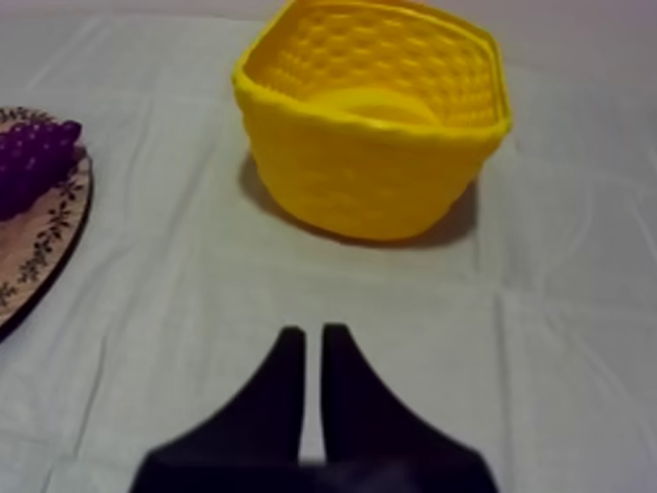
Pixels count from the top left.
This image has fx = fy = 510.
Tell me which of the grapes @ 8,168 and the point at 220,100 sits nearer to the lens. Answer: The grapes @ 8,168
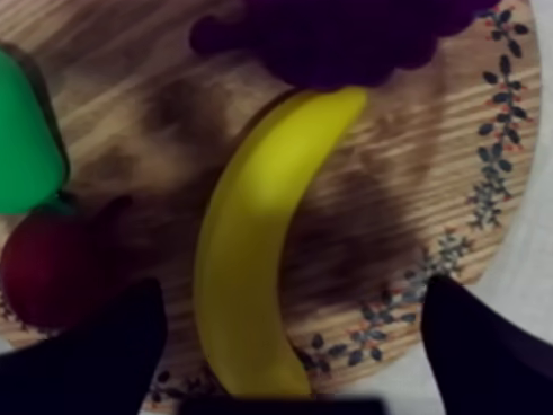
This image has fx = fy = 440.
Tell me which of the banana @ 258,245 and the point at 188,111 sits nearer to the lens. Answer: The banana @ 258,245
